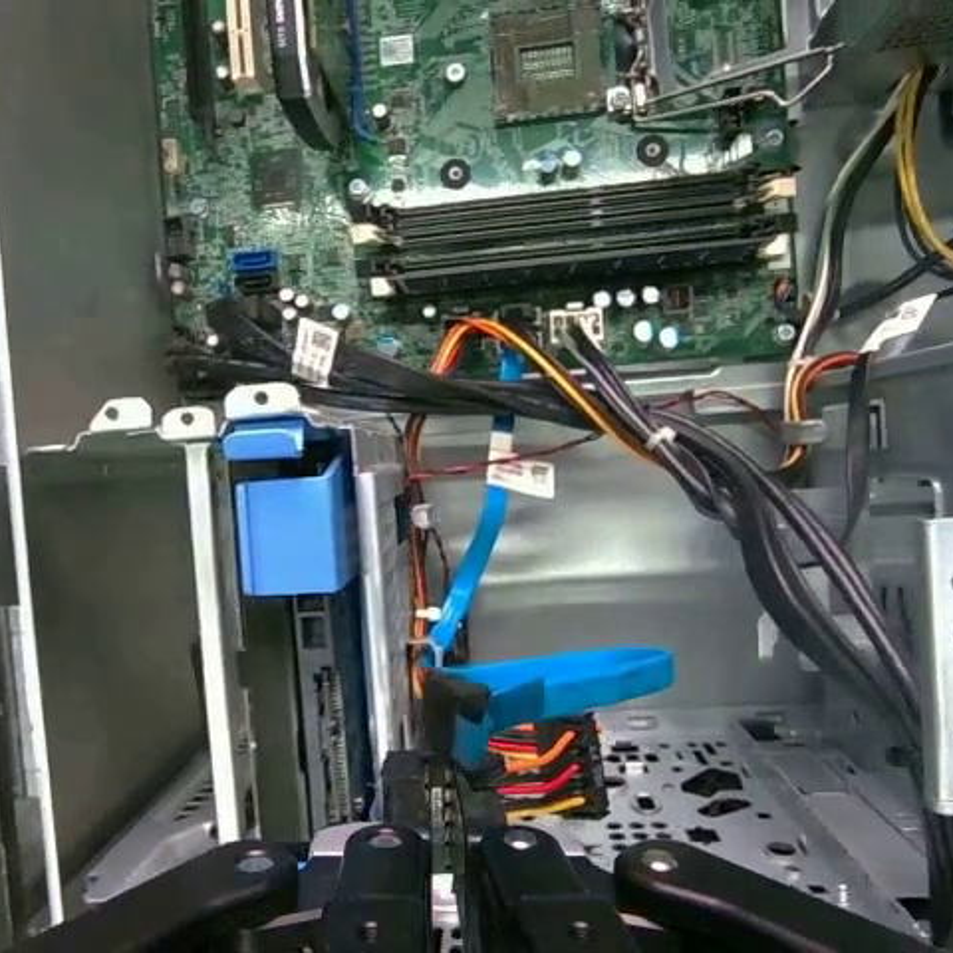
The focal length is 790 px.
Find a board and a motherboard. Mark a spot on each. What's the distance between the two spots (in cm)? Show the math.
Board: pixel (249, 187), depth ≈ 32.0 cm
Motherboard: pixel (390, 167), depth ≈ 31.3 cm
Gap in the image plane ≈ 5.8 cm
Depth gap = 32.0 − 31.3 = 0.7 cm
Straight-line distance = √(gap in the image plane² + depth gap²) = √(5.8² + 0.7²) = 5.8 cm
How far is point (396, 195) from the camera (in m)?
0.312
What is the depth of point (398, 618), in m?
0.229
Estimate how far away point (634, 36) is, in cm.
29.4
